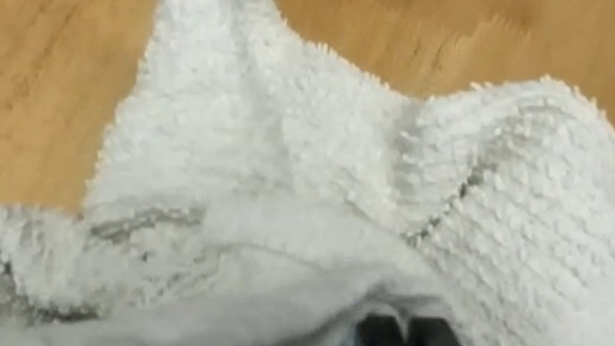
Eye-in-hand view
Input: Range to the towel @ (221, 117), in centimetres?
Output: 20.0 centimetres.
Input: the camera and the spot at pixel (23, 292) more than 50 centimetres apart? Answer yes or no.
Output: No.
